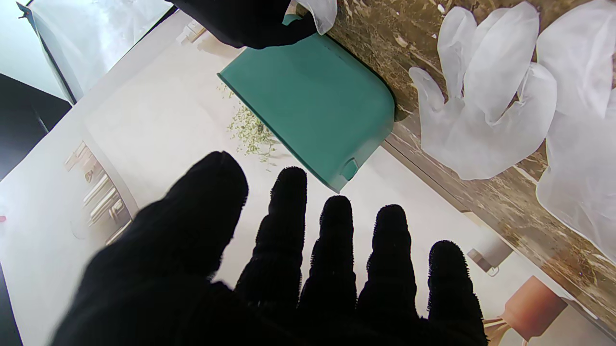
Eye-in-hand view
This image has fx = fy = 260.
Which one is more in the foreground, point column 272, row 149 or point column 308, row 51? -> point column 308, row 51
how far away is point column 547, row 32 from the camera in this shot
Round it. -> around 0.13 metres
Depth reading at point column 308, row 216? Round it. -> around 0.67 metres
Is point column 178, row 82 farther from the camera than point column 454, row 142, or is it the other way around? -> point column 178, row 82
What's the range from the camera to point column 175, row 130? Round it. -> around 0.87 metres
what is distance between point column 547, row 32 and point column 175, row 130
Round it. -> around 0.93 metres
